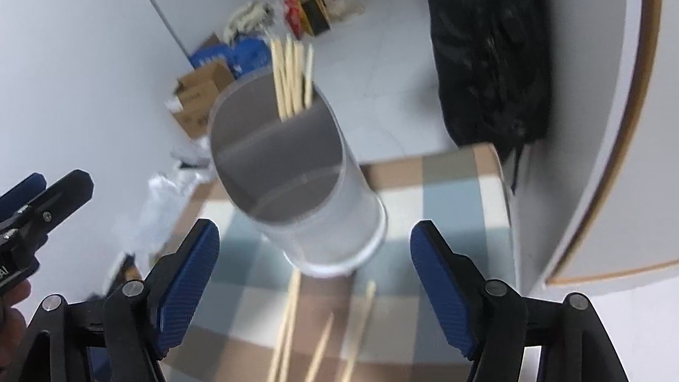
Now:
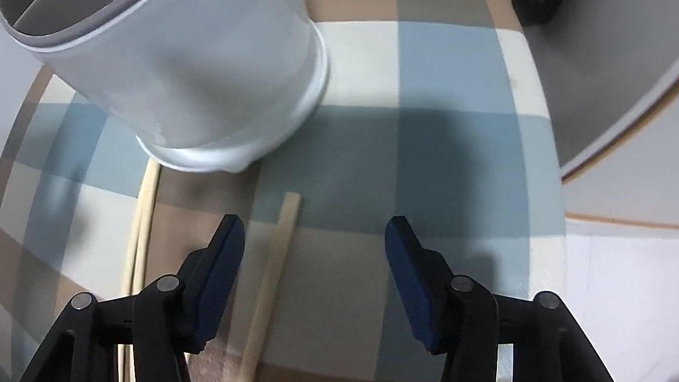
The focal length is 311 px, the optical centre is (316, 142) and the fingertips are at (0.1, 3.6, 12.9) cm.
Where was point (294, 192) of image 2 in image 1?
[373, 281]
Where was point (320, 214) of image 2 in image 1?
[385, 289]
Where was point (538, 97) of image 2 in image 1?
[502, 215]
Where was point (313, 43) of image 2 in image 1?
[377, 207]
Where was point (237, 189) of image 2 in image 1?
[344, 284]
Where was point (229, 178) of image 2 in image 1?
[339, 281]
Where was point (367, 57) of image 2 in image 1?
[406, 208]
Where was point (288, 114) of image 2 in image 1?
[369, 247]
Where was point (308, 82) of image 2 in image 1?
[377, 229]
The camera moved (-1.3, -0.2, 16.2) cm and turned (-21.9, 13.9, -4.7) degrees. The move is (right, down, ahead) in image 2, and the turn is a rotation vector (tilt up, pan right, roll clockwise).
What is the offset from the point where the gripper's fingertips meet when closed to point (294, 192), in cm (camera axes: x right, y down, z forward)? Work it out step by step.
In image 1: (373, 281)
Lens distortion: too large to triangulate
Estimated depth ≈ 13.7 cm
Right of the camera = (x - centre x) · depth / focal length = (294 - 316) · 13.7 / 311 = -1.0 cm
Down from the camera = (y - centre y) · depth / focal length = (192 - 142) · 13.7 / 311 = 2.2 cm
From the fingertips = (right, down, depth) - fingertips = (-1.0, 2.2, 13.7) - (0.1, 3.6, 12.9) = (-1.1, -1.4, 0.8) cm
Between the fingers? maybe
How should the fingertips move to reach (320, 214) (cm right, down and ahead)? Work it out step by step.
In image 1: (385, 289)
Lens distortion: too large to triangulate
Estimated depth ≈ 13.1 cm
Right of the camera = (x - centre x) · depth / focal length = (320 - 316) · 13.1 / 311 = 0.2 cm
Down from the camera = (y - centre y) · depth / focal length = (214 - 142) · 13.1 / 311 = 3.0 cm
From the fingertips = (right, down, depth) - fingertips = (0.2, 3.0, 13.1) - (0.1, 3.6, 12.9) = (0.1, -0.6, 0.2) cm
Between the fingers? yes
